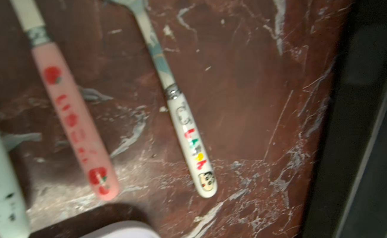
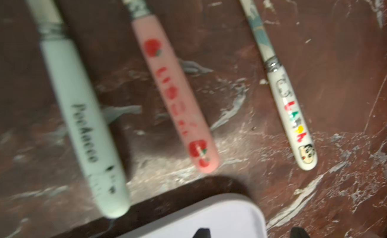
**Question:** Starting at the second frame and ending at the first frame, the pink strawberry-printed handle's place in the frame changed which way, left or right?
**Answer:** Left

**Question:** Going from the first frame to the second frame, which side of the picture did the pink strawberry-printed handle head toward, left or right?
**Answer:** Right

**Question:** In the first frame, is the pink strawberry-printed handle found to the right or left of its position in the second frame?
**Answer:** Left

